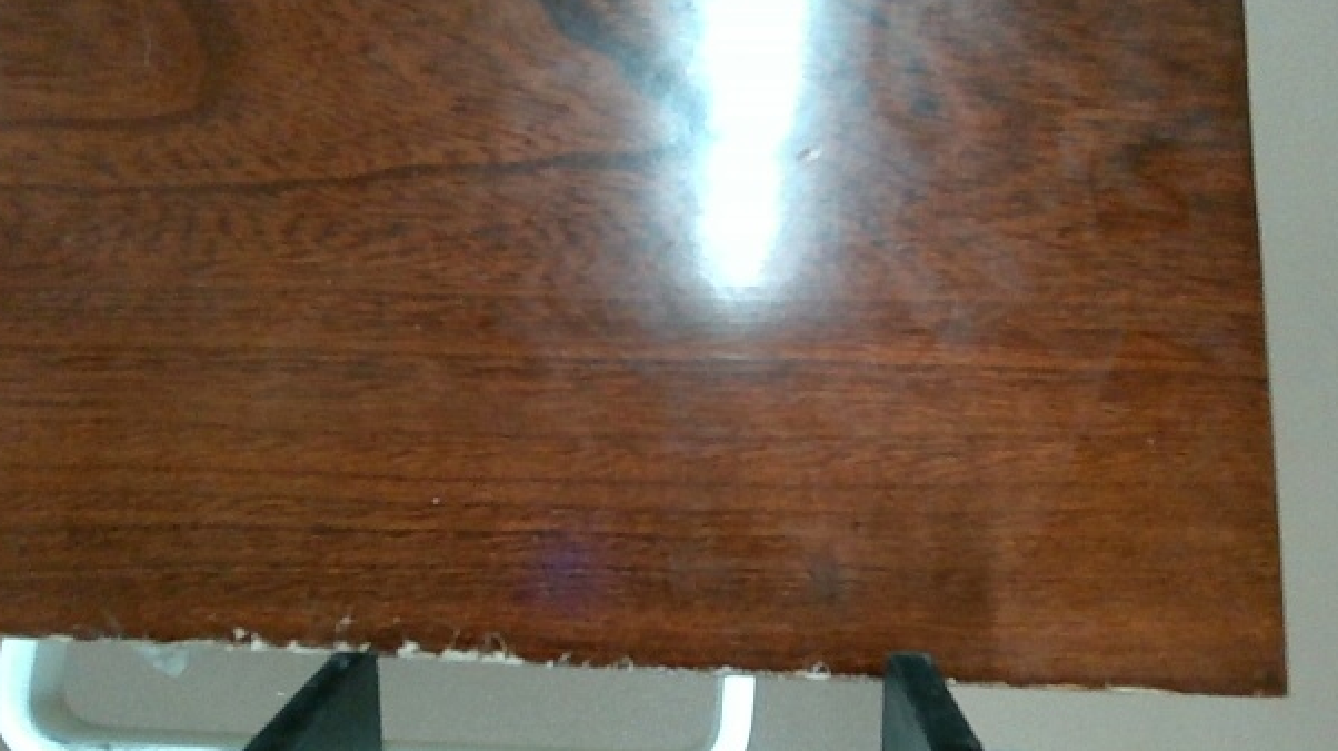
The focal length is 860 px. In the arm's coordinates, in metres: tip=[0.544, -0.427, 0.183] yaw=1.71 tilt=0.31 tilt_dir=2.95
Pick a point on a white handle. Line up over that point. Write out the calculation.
White handle: at (38, 725)
Going straight down, the gripper lands at: (624, 665)
Error right in the image ≈ -0.129 m
Error up in the image ≈ -0.007 m
Image right, in the arm's axes = (cos(yaw), sin(yaw)) = (cos(1.71), sin(1.71)) = (-0.139, 0.990)
Image up, in the arm's axes = (-sin(yaw), cos(yaw)) = (-0.990, -0.139)
Move = error right × image right + error up × image up = -0.129 × (-0.139, 0.990) + (-0.007) × (-0.990, -0.139) = (0.025, -0.127) m
Goal = tip + move = (0.544, -0.427) + (0.025, -0.127) = (0.569, -0.554) m
Length of the move = √(0.025² + (-0.127)²) = 0.129 m
Already lined up (within 0.02 m)? 0.129 ≥ 0.02, so no
